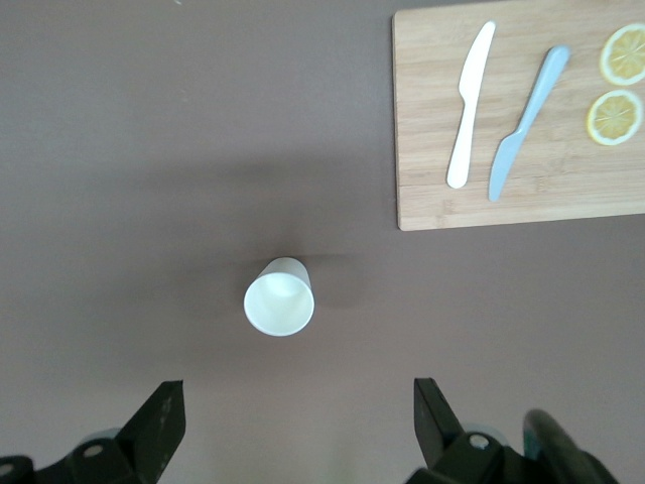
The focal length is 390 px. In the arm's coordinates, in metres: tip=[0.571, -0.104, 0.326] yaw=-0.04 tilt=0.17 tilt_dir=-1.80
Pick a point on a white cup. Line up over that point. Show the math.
White cup: pixel (278, 299)
Going straight down, the gripper lands at: (322, 215)
Offset right in the image ≈ -0.055 m
Offset up in the image ≈ -0.103 m
Image right, in the arm's axes = (cos(yaw), sin(yaw)) = (cos(-0.04), sin(-0.04)) = (0.999, -0.040)
Image up, in the arm's axes = (-sin(yaw), cos(yaw)) = (0.040, 0.999)
Move = offset right * image right + offset up * image up = -0.055 * (0.999, -0.040) + (-0.103) * (0.040, 0.999) = (-0.059, -0.101) m
New position = tip + move = (0.571, -0.104) + (-0.059, -0.101) = (0.512, -0.205) m
Distance to move = sqrt((-0.059)^2 + (-0.101)^2) = 0.117 m
Lined up to begin with (within 0.02 m)? 0.117 >= 0.02, so no
